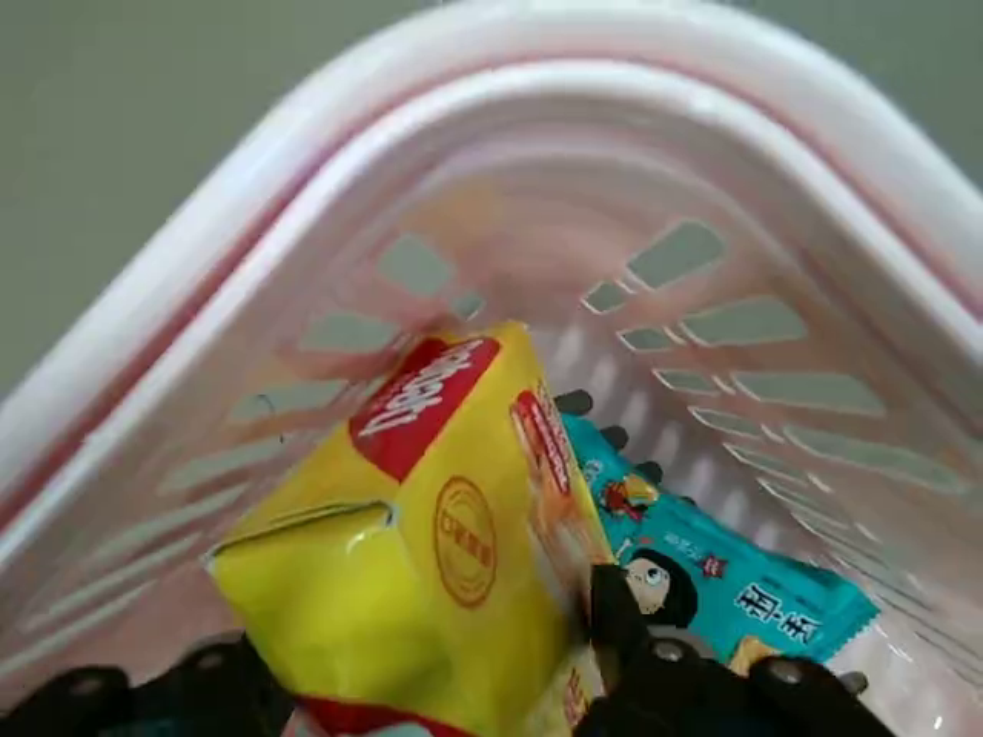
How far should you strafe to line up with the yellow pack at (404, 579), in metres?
Probably 0.004 meters left.
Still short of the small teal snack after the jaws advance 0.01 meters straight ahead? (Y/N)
Y
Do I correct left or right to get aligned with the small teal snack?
For the small teal snack, it's right.
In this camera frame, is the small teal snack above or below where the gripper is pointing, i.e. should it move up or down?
In the picture, down.
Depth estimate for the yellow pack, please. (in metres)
It's roughly 0.088 meters from the lens.
